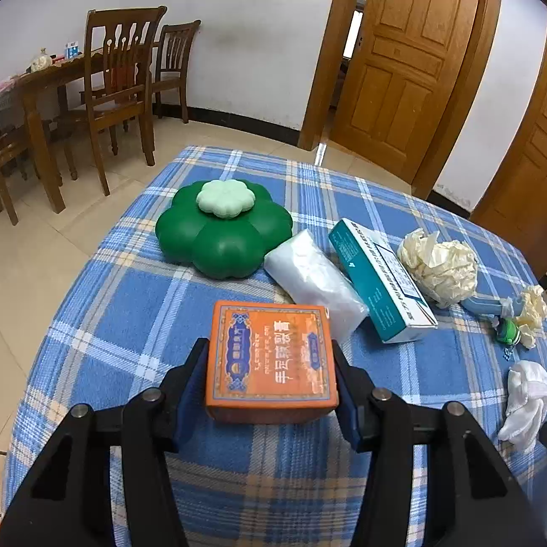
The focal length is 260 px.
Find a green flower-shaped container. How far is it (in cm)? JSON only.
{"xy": [224, 248], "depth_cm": 14.9}
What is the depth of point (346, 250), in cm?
16.3
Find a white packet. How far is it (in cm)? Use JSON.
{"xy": [299, 266], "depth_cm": 14.7}
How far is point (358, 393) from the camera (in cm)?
7.7
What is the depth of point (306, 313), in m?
0.10
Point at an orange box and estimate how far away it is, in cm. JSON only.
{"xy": [271, 371], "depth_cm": 8.8}
